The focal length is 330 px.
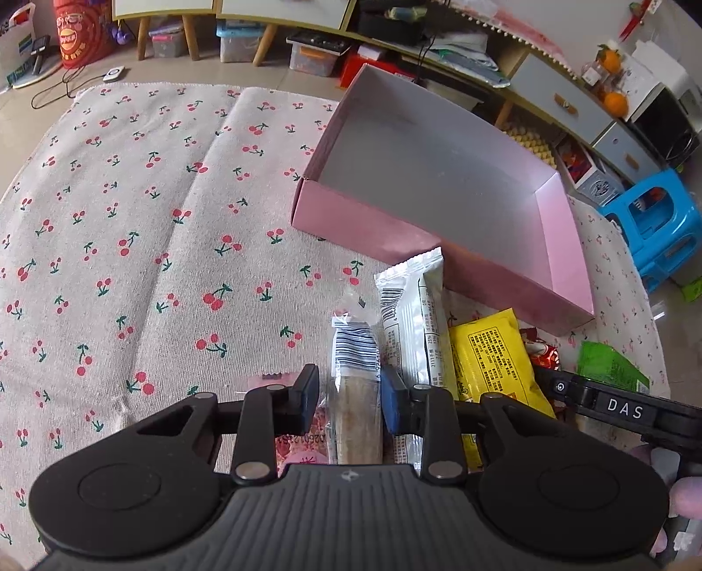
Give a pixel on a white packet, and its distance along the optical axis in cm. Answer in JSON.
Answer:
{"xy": [412, 316], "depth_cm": 16.7}

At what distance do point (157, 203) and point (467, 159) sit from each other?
293 millimetres

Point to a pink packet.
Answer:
(302,456)

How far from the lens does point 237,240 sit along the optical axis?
7.63 inches

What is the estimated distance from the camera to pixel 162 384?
0.480ft

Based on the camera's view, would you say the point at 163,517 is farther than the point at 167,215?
No

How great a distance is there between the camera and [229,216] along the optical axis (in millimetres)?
198

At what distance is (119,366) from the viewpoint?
0.465 feet

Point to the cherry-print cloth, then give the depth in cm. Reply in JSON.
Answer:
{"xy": [131, 219], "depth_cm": 17.7}

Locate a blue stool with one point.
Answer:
[658,228]

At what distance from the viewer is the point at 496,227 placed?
0.276 meters

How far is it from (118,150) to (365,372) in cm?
25.0

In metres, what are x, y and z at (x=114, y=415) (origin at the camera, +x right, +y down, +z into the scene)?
(-0.121, 0.060, 0.129)

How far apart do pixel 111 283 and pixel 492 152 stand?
1.189ft

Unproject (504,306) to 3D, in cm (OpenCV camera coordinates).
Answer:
(11.7, 0.6, 22.6)

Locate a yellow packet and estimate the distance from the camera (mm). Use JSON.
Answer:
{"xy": [491, 351], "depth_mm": 165}

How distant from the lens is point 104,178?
0.597 feet

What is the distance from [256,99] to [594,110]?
46.70 inches

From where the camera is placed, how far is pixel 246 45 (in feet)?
2.469

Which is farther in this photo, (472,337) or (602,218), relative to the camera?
(602,218)

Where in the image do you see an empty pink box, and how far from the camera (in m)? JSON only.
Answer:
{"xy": [364, 228], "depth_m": 0.190}

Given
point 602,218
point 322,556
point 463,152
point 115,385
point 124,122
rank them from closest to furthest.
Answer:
point 322,556
point 115,385
point 124,122
point 463,152
point 602,218

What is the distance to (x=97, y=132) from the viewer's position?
194mm
